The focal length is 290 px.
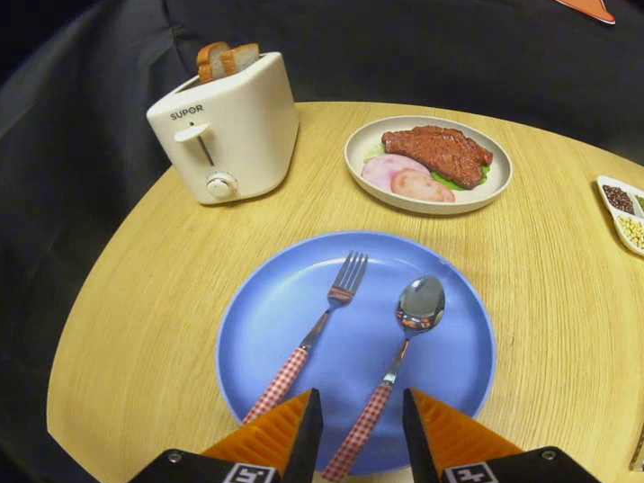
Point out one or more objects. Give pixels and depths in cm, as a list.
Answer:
- toaster (226, 129): 26.6 cm
- fork (311, 341): 20.5 cm
- blue plate (266, 318): 23.5 cm

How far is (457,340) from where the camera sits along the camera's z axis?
0.642ft

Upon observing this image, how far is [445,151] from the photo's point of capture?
1.078ft

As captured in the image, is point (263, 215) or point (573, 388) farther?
point (263, 215)

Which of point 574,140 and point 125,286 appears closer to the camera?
point 125,286

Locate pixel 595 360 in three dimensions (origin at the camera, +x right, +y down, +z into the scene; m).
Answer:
(0.243, 0.114, 0.155)

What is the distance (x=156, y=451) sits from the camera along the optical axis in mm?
170

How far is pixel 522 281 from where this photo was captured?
0.23m

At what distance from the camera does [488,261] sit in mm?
250

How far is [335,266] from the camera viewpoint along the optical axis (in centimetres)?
25.8

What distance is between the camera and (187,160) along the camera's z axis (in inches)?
11.50

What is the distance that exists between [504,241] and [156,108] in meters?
0.40

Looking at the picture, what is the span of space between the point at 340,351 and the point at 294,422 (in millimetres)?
110

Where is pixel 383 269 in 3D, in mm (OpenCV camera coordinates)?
(54, 28, 253)

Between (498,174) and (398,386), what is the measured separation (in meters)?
0.31

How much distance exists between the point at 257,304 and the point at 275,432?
0.15 metres

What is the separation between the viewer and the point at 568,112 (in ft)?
1.26

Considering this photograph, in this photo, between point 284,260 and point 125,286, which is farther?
point 125,286
